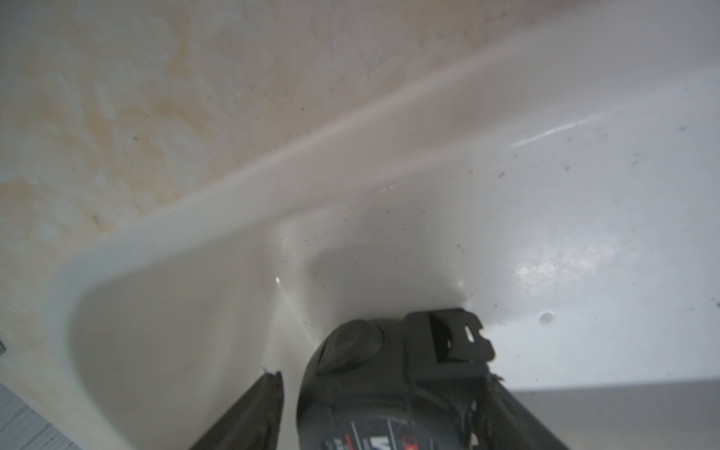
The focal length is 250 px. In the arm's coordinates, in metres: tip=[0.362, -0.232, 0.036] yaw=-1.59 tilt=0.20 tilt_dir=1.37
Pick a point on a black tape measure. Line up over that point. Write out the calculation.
Black tape measure: pixel (401, 388)
Going straight down, the gripper lands at: (369, 381)
Gap right in the image: about 0.013 m
Gap up in the image: about 0.016 m (as if seen from straight overhead; perspective puts the point's pixel below the landing spot)
Image right, in the arm's axes = (cos(yaw), sin(yaw)) = (cos(-1.59), sin(-1.59)) = (-0.019, -1.000)
Image up, in the arm's axes = (-sin(yaw), cos(yaw)) = (1.000, -0.019)
Move = gap right * image right + gap up * image up = 0.013 * (-0.019, -1.000) + 0.016 * (1.000, -0.019) = (0.016, -0.013) m
Goal = tip + move = (0.362, -0.232) + (0.016, -0.013) = (0.378, -0.245) m
Length of the move = sqrt(0.016^2 + (-0.013)^2) = 0.021 m
Lined up already (within 0.02 m)? 0.021 >= 0.02, so no
